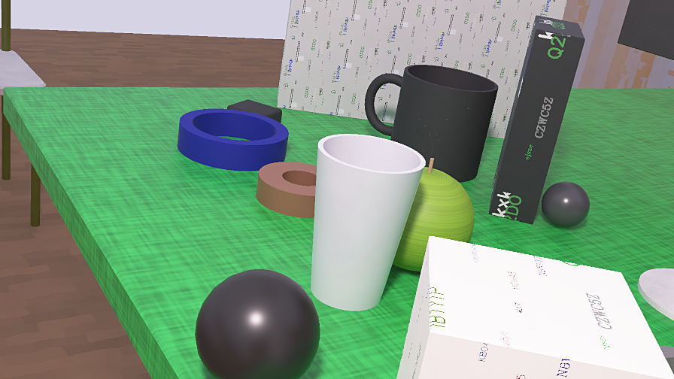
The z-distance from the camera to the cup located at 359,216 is 44.3 centimeters.
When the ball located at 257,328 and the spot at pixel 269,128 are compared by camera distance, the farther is the spot at pixel 269,128.
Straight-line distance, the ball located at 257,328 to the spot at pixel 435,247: 11.1 centimeters.
